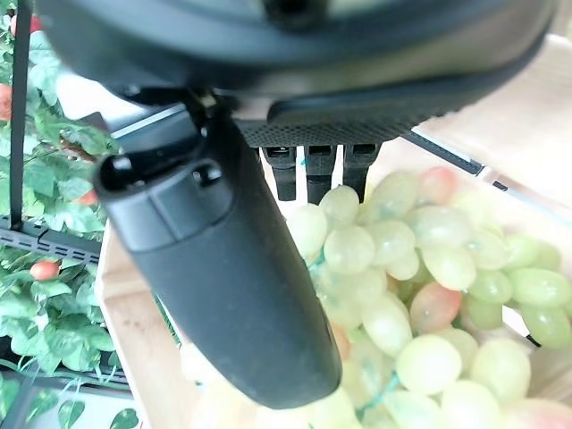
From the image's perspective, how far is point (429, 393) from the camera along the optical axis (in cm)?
12.0

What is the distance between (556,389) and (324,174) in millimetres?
158

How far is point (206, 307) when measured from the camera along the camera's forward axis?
0.064 m

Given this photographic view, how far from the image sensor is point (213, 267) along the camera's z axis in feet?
0.193

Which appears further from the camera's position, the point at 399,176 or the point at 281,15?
the point at 399,176

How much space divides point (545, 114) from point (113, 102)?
8.08 inches

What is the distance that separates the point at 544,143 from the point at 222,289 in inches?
7.54

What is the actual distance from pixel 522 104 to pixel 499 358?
0.139 m

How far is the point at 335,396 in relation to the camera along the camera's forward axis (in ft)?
0.404

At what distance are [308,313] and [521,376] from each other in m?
0.117

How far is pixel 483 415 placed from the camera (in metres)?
0.111

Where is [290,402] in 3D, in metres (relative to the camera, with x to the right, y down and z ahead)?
(0.002, 0.060, 0.089)

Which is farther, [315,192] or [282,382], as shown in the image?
[315,192]

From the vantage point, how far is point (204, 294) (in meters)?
0.062

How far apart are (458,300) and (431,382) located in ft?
0.151

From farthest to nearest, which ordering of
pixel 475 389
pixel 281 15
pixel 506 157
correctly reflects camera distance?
pixel 506 157 > pixel 475 389 > pixel 281 15

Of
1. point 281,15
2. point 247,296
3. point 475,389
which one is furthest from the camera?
point 475,389

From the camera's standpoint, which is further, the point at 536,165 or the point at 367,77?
the point at 536,165

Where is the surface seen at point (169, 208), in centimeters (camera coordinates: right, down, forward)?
(-2.2, -0.2, 5.1)

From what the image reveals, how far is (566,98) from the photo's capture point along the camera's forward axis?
5.50 inches

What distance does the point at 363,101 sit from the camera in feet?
0.185

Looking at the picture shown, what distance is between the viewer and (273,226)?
0.217 ft

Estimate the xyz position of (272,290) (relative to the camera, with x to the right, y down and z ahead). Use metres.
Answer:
(-0.003, 0.017, 0.067)
